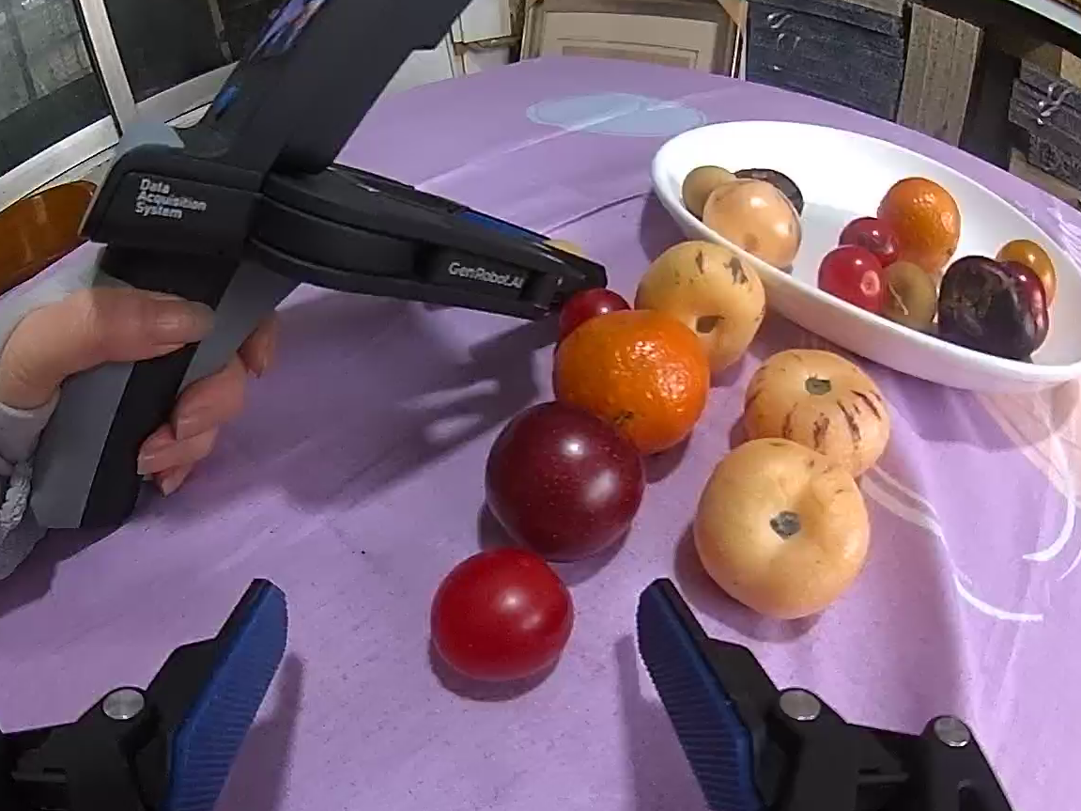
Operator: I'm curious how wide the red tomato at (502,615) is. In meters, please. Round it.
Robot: Around 0.03 meters, I'd say.
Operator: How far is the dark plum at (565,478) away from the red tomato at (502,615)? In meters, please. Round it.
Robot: My estimate is 0.04 meters.
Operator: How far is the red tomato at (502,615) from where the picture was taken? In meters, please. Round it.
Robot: It's 0.12 meters away.
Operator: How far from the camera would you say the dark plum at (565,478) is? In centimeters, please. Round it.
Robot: 13 centimeters or so.
